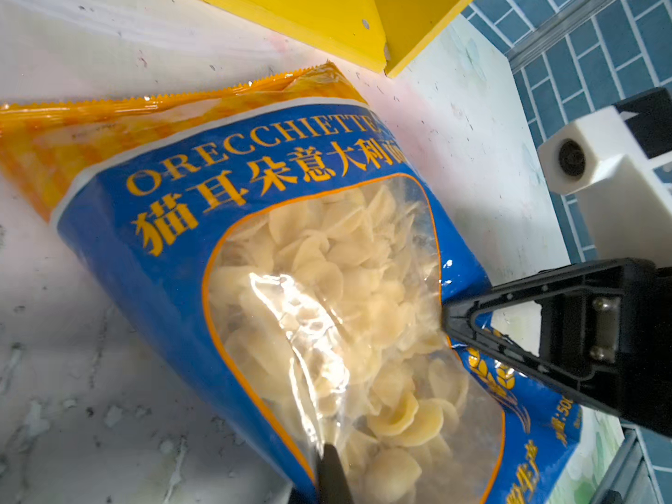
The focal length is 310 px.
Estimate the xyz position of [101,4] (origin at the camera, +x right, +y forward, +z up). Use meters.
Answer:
(-0.125, 0.169, 0.122)

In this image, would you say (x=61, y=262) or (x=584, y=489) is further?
(x=584, y=489)

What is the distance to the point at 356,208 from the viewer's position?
0.440 ft

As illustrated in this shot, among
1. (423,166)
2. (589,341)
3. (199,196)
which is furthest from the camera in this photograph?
(423,166)

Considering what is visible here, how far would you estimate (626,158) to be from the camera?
0.480 ft

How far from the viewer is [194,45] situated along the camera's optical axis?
0.655 feet

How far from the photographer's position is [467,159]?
42.6 cm

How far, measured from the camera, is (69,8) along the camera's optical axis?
0.517 ft

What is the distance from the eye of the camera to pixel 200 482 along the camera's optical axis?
13.1 cm

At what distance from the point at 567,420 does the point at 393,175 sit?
0.151 metres

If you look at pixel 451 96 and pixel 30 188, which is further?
pixel 451 96

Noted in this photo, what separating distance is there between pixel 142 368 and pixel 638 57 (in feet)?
2.806

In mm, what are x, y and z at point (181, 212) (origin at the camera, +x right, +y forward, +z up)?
(-52, 102, 12)

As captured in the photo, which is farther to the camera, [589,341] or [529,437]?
[529,437]

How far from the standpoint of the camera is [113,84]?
16.0cm

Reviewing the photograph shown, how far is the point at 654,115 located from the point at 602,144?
0.075 feet

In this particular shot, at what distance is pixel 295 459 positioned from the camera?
0.243 feet

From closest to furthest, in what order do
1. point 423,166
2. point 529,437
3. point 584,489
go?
point 529,437
point 423,166
point 584,489

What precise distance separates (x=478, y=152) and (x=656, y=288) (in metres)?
0.372

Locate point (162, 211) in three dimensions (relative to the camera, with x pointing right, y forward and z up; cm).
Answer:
(-5.8, 10.1, 1.2)

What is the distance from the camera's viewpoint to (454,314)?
147 millimetres

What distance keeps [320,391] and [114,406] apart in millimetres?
93

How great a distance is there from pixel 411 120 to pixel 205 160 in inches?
11.47
